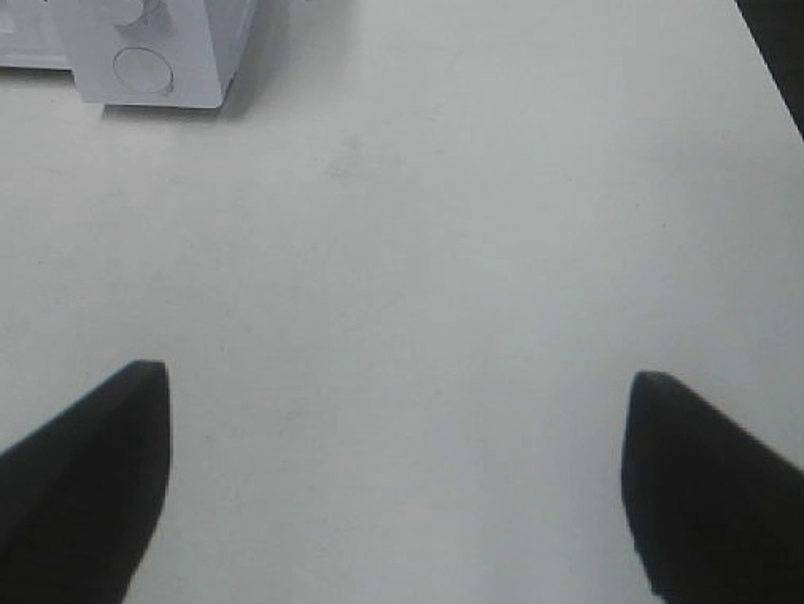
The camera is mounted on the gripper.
Input: Tell me the along-axis distance from the gripper's tips to the round button at [143, 70]. Tell me briefly.
Output: About 40.5cm, forward only.
Input: Sideways, where's the round button at [143, 70] compared to the fingertips? Tell me briefly.
Output: Probably 15.7cm left.
